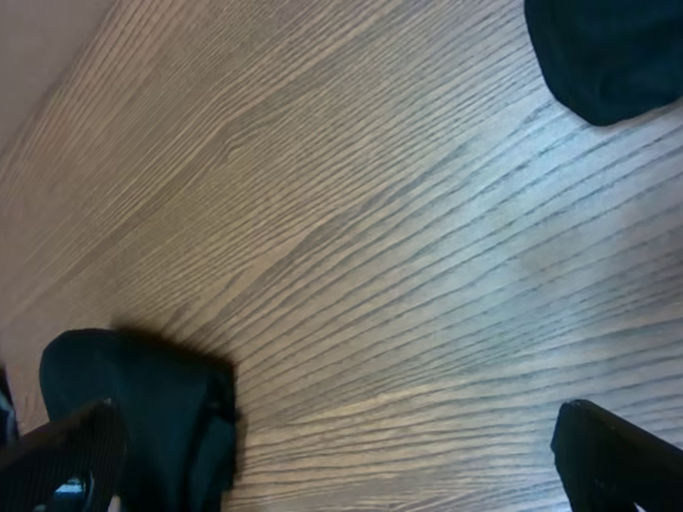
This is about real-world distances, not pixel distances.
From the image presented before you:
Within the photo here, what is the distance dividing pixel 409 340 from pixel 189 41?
27.6 cm

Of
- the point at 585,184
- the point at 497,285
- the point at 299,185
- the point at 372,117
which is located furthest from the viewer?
the point at 299,185

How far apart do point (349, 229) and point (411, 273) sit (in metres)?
0.05

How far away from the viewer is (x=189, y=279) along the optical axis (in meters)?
0.39

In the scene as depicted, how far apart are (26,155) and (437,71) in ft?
1.48

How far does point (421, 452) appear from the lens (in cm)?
29.9

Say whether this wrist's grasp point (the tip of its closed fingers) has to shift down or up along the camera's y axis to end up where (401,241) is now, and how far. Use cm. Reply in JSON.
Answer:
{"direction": "up", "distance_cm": 4.4}

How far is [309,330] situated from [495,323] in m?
0.13

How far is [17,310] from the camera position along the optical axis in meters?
0.54

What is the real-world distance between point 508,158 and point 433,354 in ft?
0.41

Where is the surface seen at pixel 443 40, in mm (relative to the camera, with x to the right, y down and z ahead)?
(57, -121, 258)

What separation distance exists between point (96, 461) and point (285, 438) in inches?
11.50

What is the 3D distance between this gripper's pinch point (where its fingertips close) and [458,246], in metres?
0.19

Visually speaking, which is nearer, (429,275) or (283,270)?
(429,275)

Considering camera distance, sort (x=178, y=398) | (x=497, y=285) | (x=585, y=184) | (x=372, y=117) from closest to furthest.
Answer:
(x=585, y=184), (x=497, y=285), (x=372, y=117), (x=178, y=398)

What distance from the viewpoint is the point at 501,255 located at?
258 mm

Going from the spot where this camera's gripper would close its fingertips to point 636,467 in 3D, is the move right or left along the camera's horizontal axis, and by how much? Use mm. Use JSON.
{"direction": "right", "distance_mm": 46}

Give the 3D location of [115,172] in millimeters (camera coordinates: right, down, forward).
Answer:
(-204, -75, 415)

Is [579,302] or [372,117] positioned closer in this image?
[579,302]

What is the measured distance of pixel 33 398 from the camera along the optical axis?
1.803 ft

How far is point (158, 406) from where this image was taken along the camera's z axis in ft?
1.19

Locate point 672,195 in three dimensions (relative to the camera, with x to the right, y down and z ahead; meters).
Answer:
(0.156, -0.028, 0.216)

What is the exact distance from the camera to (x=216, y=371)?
37.1cm

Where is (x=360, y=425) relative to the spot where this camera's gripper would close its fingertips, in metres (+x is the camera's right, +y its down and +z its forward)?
(0.014, 0.084, 0.225)

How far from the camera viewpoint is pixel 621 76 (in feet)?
0.64

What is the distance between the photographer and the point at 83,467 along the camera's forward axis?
0.08 m
